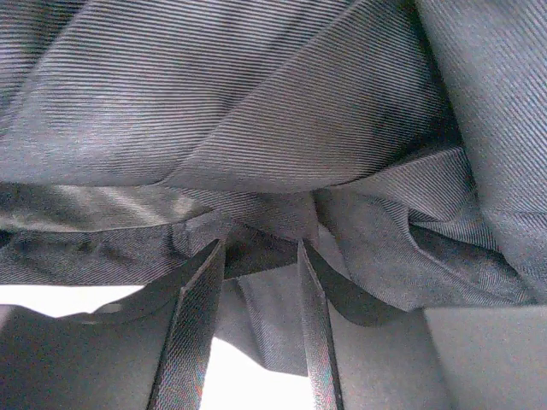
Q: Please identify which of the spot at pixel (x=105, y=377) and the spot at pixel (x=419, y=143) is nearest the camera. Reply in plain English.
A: The spot at pixel (x=105, y=377) is the nearer one.
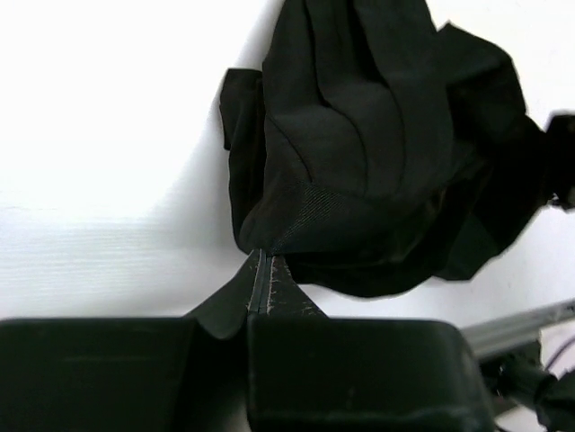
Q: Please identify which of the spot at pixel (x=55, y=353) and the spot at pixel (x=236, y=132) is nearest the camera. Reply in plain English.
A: The spot at pixel (x=55, y=353) is the nearer one.
